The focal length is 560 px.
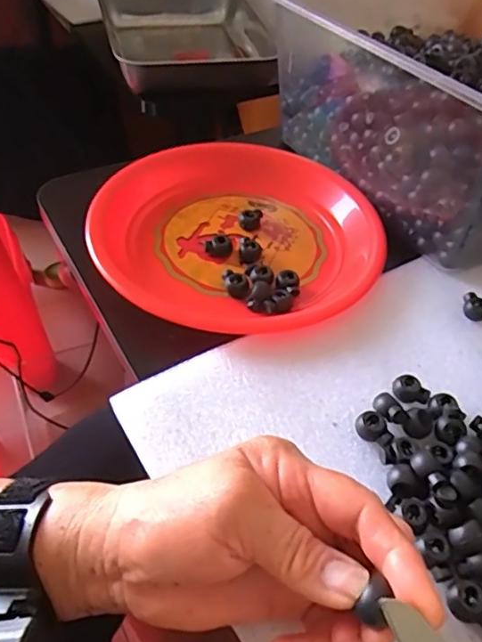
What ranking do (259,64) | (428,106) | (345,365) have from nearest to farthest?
(345,365)
(428,106)
(259,64)

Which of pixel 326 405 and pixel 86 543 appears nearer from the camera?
pixel 86 543

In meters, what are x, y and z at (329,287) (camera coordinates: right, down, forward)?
(0.067, -0.026, 0.425)

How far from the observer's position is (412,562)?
219 millimetres

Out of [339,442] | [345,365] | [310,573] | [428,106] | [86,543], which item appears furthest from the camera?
[428,106]

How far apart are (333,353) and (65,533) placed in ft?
0.66

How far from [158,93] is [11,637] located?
1.818 ft

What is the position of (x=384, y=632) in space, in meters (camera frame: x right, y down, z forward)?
(0.055, 0.118, 0.221)

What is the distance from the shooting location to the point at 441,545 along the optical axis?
0.937 ft

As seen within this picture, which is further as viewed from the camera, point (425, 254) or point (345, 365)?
point (425, 254)

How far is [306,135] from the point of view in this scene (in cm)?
53.4

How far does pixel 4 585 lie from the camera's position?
0.853 feet

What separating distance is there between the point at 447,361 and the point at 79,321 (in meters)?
1.18

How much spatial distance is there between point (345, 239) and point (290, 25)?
1.134 ft

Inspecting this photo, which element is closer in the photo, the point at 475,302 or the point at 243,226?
the point at 475,302

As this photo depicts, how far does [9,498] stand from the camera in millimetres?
274

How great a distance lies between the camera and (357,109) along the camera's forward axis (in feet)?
1.49

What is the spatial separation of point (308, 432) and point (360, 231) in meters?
0.17

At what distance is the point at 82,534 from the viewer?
0.26m

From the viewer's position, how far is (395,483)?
30.4cm

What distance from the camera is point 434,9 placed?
0.72 metres

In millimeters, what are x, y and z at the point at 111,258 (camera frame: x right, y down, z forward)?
(-96, -47, 419)

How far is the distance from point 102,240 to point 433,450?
0.27 meters
